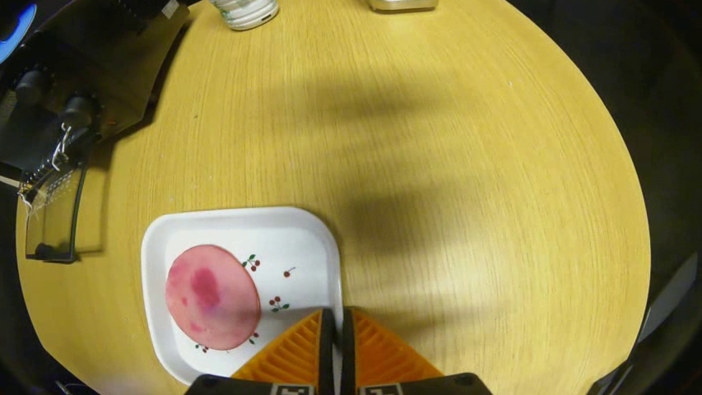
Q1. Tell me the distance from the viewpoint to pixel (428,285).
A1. 0.152 m

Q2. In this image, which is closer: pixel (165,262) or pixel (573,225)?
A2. pixel (573,225)

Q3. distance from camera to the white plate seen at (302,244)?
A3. 0.165 m

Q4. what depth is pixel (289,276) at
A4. 0.160 m

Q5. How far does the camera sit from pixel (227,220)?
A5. 0.168 m

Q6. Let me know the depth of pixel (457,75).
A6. 0.181 m

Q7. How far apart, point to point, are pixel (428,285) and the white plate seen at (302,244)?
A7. 0.084 m

